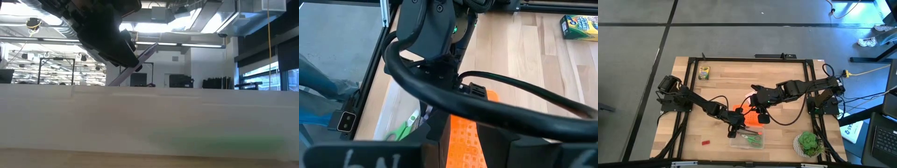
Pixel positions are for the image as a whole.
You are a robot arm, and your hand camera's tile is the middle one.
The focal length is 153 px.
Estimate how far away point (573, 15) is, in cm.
46.1
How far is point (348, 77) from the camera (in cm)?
134.1
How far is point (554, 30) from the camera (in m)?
0.48
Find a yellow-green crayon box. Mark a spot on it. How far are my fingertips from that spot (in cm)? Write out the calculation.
Where the fingertips would meet: at (462, 109), depth ~ 10.9 cm
Yellow-green crayon box: at (581, 26), depth ~ 44.1 cm
Forward = object depth - fingertip depth = 44.1 - 10.9 = 33.2 cm
Right of the fingertips ~ 37.8 cm
Down from the fingertips ~ -18.7 cm
Distance = sqrt(forward**2 + right**2 + down**2) = sqrt(33.2**2 + 37.8**2 + (-18.7)**2) = 53.7 cm
